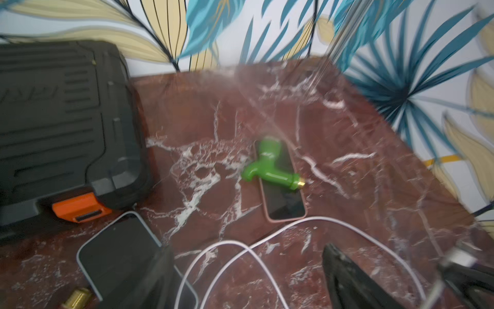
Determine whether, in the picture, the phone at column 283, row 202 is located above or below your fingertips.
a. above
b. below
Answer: a
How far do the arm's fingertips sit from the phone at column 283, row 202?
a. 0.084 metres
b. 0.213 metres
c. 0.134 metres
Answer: b
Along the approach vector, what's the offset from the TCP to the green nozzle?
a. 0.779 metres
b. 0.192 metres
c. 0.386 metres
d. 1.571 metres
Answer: b
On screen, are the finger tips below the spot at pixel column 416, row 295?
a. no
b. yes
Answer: a
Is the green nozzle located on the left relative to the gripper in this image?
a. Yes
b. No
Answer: b
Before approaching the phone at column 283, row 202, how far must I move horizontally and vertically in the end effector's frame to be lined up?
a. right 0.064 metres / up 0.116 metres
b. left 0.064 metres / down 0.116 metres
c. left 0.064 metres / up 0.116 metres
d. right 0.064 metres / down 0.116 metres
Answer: d
